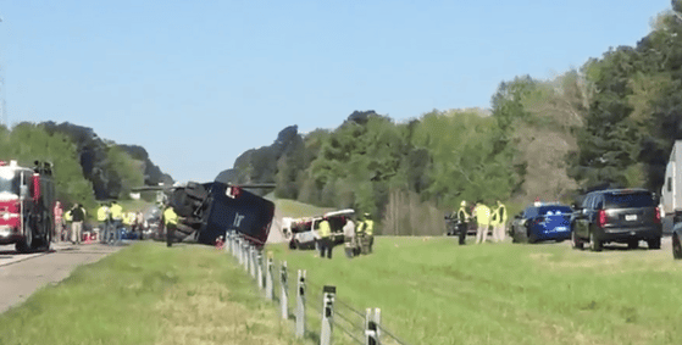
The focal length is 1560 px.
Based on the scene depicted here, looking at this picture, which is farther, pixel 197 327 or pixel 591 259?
pixel 591 259

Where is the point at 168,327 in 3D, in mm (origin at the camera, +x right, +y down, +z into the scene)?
(-2276, 2050, 20729)

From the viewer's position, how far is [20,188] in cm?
5008

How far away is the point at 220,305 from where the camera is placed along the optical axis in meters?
25.2

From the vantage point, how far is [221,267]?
40.6 m

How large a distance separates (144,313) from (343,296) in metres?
6.92

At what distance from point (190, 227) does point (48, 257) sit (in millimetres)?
14169

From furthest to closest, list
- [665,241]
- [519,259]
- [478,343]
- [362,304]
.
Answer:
[665,241] → [519,259] → [362,304] → [478,343]

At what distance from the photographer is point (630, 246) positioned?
46891 mm

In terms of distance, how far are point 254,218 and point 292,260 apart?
1078 cm

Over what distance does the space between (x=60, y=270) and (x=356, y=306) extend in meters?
13.9

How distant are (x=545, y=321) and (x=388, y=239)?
2028 inches

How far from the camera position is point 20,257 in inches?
1888

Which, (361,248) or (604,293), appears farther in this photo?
(361,248)

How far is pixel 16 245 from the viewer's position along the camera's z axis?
174ft

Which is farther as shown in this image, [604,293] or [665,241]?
[665,241]

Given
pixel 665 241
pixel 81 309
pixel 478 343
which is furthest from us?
pixel 665 241

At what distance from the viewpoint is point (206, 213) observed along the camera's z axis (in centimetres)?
6037

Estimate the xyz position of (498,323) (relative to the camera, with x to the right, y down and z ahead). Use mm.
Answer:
(2389, 2296, 23773)

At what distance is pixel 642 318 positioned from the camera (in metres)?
24.3

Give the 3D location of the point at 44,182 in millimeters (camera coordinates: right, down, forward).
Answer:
(-10379, 342, 54800)

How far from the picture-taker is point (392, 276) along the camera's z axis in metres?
40.0

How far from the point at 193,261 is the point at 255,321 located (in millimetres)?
23010
